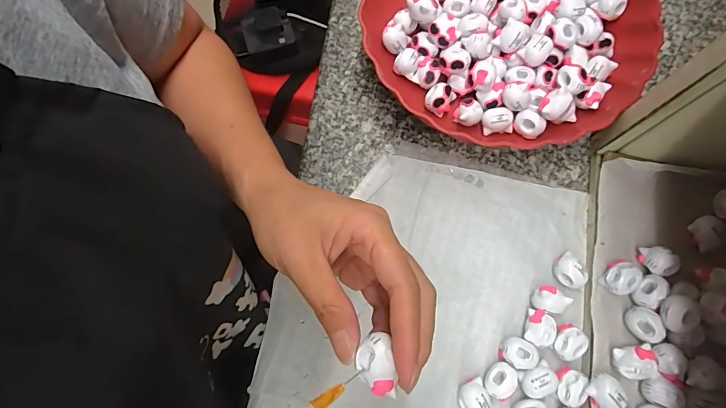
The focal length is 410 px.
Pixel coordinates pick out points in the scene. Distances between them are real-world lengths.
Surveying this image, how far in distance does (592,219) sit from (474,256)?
10.2 centimetres

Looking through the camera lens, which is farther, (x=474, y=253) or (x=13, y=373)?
(x=474, y=253)

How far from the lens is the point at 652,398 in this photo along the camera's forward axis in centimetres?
27.9

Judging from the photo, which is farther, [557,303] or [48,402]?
[557,303]

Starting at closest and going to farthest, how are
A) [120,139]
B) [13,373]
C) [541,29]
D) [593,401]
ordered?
[13,373]
[120,139]
[593,401]
[541,29]

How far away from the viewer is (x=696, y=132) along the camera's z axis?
279 millimetres

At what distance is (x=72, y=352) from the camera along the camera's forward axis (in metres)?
0.174

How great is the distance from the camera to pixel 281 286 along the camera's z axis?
1.097 ft

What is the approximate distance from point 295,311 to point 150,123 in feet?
0.598

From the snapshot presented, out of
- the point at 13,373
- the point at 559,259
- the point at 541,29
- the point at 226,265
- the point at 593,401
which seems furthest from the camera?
the point at 541,29

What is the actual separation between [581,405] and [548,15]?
324mm

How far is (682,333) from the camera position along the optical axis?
28.1cm

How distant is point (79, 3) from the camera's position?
7.38 inches

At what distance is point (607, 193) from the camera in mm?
327

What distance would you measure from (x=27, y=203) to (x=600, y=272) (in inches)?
13.79

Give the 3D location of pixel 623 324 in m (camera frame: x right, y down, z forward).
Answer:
(0.191, 0.088, 0.299)

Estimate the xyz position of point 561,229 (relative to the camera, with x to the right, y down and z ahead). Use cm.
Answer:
(16.4, 2.1, 33.7)

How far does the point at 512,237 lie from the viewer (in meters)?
0.334

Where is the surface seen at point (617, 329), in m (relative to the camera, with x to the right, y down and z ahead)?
(0.186, 0.092, 0.299)

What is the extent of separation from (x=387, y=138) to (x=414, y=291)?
0.211 meters

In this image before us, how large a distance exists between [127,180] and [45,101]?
1.75 inches

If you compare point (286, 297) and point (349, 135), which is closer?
point (286, 297)

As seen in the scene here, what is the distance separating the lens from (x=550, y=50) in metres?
0.349
